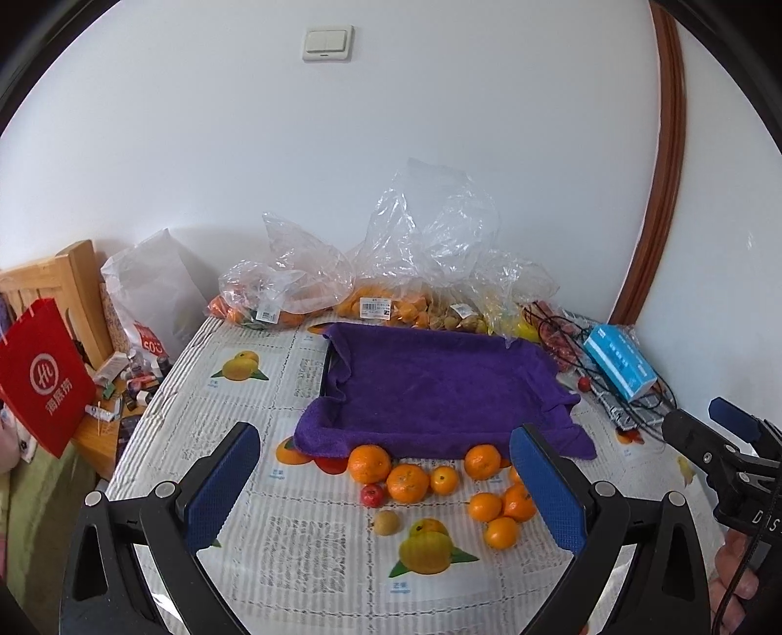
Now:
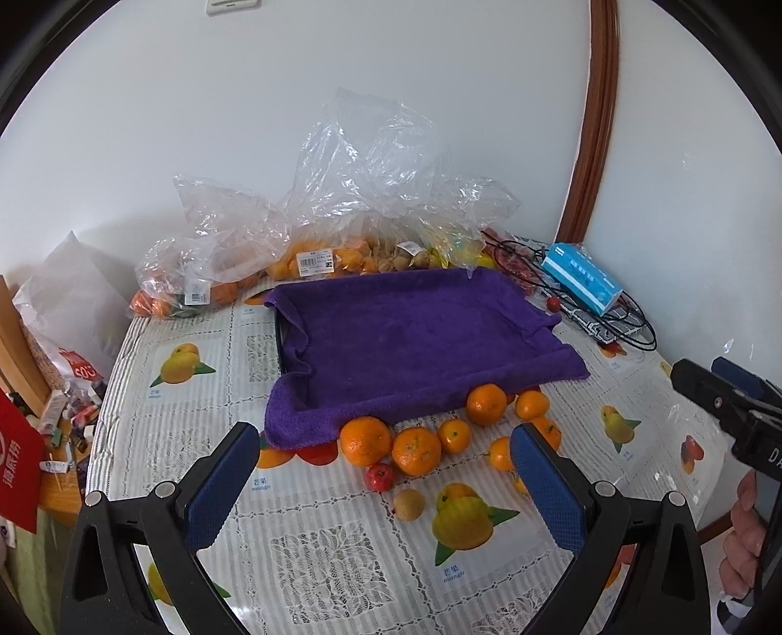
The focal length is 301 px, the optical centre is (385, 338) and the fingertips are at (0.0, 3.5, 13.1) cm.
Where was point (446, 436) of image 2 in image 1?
[435, 478]
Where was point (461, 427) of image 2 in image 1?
[449, 474]
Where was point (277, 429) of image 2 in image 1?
[303, 437]
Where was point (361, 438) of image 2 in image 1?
[364, 460]
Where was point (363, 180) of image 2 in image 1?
[417, 250]
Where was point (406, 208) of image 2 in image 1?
[455, 278]
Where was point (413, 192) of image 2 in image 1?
[461, 265]
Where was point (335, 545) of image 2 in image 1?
[317, 535]
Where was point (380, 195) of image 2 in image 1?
[429, 266]
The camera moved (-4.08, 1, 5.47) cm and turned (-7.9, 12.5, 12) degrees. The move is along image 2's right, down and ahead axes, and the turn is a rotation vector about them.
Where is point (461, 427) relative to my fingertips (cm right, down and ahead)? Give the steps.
Match in image 1: (449, 474)
Lens distortion: too large to triangulate
Depth by eye ≈ 24.4 cm
Right of the camera ≈ 6.4 cm
Down from the camera ≈ 7.6 cm
Offset = (right, down, depth) - fingertips = (6.4, 7.6, 24.4) - (0.0, 3.5, 13.1) = (6.4, 4.1, 11.3) cm
Between the fingers? no
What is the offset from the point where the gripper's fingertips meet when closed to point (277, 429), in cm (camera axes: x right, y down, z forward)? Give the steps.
Match in image 1: (303, 437)
Lens distortion: too large to triangulate
Depth by eye ≈ 23.9 cm
Right of the camera ≈ -9.4 cm
Down from the camera ≈ 7.8 cm
Offset = (right, down, depth) - fingertips = (-9.4, 7.8, 23.9) - (0.0, 3.5, 13.1) = (-9.4, 4.3, 10.8) cm
Between the fingers? no
